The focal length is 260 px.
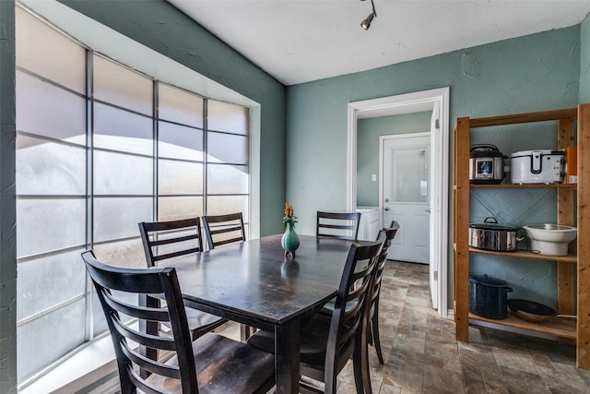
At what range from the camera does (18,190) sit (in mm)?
1314

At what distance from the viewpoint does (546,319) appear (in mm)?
1962

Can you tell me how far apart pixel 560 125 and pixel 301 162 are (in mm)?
2396

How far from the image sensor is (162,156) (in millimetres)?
2230

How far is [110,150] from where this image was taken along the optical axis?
72.1 inches

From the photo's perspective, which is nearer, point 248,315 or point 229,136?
point 248,315

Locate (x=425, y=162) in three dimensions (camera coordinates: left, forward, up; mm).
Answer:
(-2106, 4215, 551)

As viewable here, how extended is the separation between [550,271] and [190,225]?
2923mm

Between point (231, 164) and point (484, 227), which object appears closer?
point (484, 227)

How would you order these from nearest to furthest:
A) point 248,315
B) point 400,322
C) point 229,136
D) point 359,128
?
point 248,315
point 400,322
point 229,136
point 359,128

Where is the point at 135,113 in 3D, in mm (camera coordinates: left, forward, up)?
(1230, 2008, 638)

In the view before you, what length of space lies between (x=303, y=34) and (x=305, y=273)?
2028 mm

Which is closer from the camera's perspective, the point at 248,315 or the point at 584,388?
the point at 248,315

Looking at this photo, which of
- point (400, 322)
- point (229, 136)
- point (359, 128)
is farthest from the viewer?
point (359, 128)

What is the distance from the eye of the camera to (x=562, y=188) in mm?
2096

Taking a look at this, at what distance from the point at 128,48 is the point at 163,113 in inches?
22.2

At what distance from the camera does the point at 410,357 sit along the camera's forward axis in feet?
6.12

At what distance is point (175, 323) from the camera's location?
748mm

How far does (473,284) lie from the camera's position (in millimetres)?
2154

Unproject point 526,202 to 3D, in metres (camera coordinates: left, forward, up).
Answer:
(-1.98, 2.23, -0.05)

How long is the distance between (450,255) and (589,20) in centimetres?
208

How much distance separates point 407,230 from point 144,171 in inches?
152

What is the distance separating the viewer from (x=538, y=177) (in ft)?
6.38
